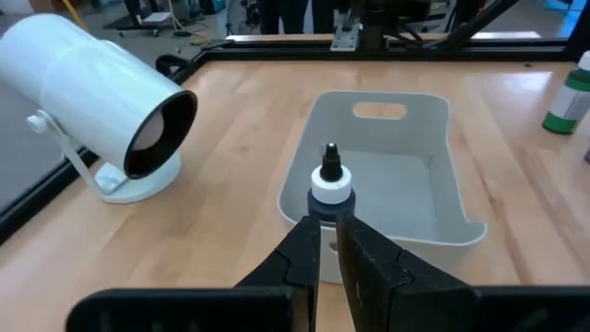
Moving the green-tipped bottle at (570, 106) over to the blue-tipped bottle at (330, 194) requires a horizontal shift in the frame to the left.
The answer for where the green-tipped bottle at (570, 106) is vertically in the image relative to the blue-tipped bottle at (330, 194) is up.
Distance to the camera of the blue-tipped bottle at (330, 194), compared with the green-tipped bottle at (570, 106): closer.
